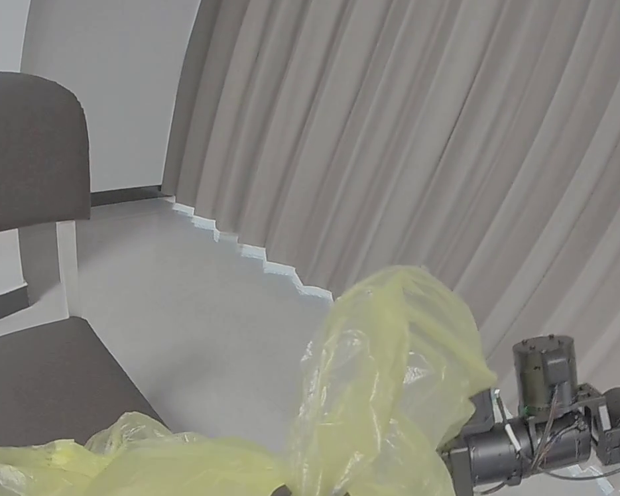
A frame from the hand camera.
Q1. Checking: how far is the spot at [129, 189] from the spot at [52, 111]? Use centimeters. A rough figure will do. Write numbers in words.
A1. one hundred seventy-nine centimetres

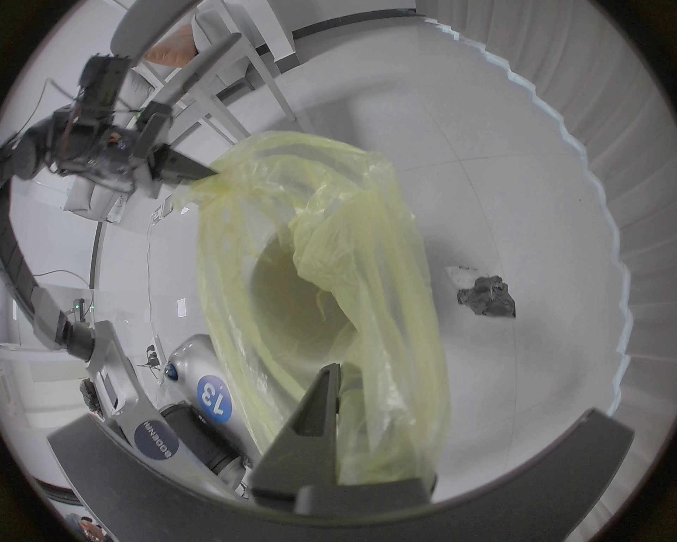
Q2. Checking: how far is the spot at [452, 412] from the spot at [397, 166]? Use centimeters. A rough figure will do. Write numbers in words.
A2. seventy-two centimetres

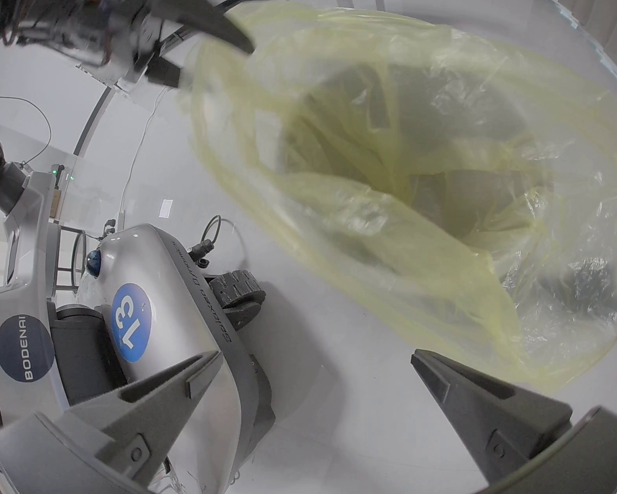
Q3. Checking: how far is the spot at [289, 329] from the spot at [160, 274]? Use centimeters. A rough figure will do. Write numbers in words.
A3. twenty-five centimetres

